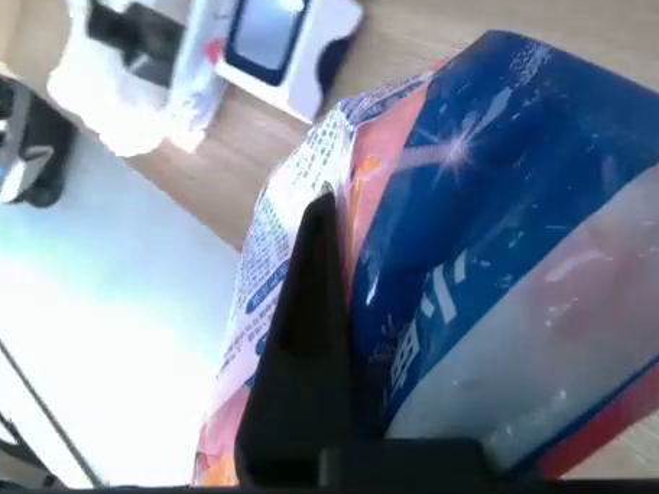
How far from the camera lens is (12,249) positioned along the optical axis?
232.0 cm

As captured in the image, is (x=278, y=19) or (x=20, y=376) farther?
(x=20, y=376)

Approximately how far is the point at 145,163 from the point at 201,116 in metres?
0.119

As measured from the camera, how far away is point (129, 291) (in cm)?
179.4

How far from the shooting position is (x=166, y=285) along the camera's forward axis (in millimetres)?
1688

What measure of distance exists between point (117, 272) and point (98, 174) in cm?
43.6

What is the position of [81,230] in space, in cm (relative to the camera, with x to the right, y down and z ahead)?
(-106.8, -7.2, 198.0)

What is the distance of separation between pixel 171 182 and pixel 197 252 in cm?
112.8

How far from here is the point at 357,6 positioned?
0.386m

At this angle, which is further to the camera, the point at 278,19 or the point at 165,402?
the point at 165,402

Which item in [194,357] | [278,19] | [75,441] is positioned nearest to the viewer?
[278,19]

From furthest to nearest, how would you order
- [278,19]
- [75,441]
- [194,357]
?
[75,441] > [194,357] > [278,19]

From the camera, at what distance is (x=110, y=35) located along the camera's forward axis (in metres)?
0.410

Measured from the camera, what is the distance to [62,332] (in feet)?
6.657

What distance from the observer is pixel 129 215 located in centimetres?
181.1

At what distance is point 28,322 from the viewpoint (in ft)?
7.196

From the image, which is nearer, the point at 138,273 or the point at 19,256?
the point at 138,273

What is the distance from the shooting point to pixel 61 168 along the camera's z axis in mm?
1953

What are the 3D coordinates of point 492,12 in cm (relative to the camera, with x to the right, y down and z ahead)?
(11.7, -17.0, 34.3)

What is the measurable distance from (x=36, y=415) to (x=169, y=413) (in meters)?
0.943

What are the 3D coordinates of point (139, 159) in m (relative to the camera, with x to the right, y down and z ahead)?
(-0.230, -0.106, 0.558)

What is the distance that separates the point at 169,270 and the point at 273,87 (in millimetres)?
1416

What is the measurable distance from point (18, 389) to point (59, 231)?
81.4 cm
